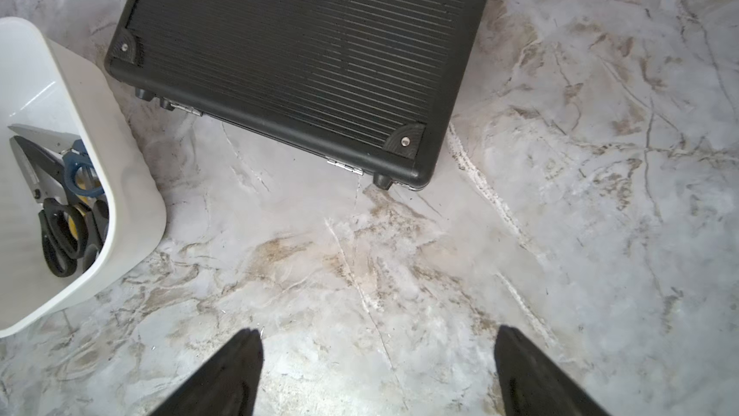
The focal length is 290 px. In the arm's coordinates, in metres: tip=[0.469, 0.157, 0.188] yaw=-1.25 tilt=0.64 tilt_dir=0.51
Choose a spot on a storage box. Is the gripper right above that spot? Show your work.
Storage box: pixel (119, 198)
Going straight down, the gripper lands at: (407, 271)
Error right in the image ≈ -0.229 m
Error up in the image ≈ 0.055 m
Image right, in the arm's axes = (cos(yaw), sin(yaw)) = (cos(-1.25), sin(-1.25)) = (0.315, -0.949)
Image up, in the arm's axes = (-sin(yaw), cos(yaw)) = (0.949, 0.315)
Move = error right × image right + error up × image up = -0.229 × (0.315, -0.949) + 0.055 × (0.949, 0.315) = (-0.020, 0.235) m
Target = tip + move = (0.469, 0.157) + (-0.020, 0.235) = (0.449, 0.392) m
Distance to move = √((-0.020)² + 0.235²) = 0.236 m
Lined up (within 0.02 m)? 0.236 ≥ 0.02, so no
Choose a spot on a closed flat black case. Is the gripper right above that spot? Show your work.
Closed flat black case: pixel (313, 31)
Going straight down, the gripper lands at: (407, 271)
Error right in the image ≈ -0.069 m
Error up in the image ≈ 0.176 m
Image right, in the arm's axes = (cos(yaw), sin(yaw)) = (cos(-1.25), sin(-1.25)) = (0.315, -0.949)
Image up, in the arm's axes = (-sin(yaw), cos(yaw)) = (0.949, 0.315)
Move = error right × image right + error up × image up = -0.069 × (0.315, -0.949) + 0.176 × (0.949, 0.315) = (0.145, 0.121) m
Target = tip + move = (0.469, 0.157) + (0.145, 0.121) = (0.614, 0.278) m
Distance to move = √(0.145² + 0.121²) = 0.189 m
Lined up (within 0.02 m)? 0.189 ≥ 0.02, so no
